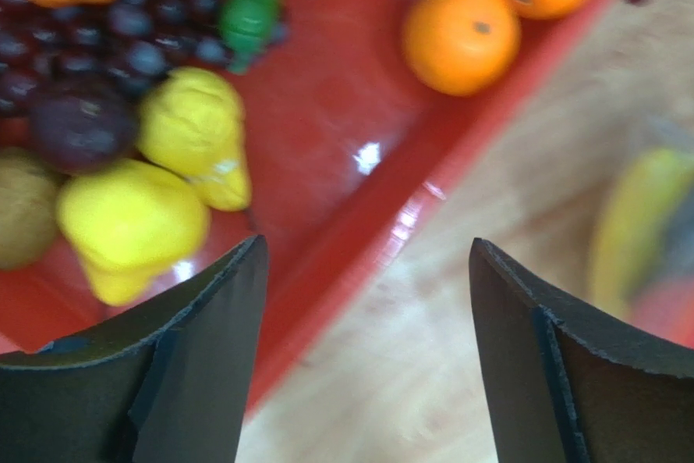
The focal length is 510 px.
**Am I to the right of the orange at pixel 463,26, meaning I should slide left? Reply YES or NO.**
NO

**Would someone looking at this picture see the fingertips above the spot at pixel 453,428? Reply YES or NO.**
YES.

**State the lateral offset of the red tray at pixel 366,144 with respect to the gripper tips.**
Estimate: 5 mm to the left.

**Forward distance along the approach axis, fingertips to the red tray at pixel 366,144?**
Looks like 179 mm.

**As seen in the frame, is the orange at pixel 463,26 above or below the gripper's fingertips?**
The orange at pixel 463,26 appears above the gripper's fingertips in the frame.

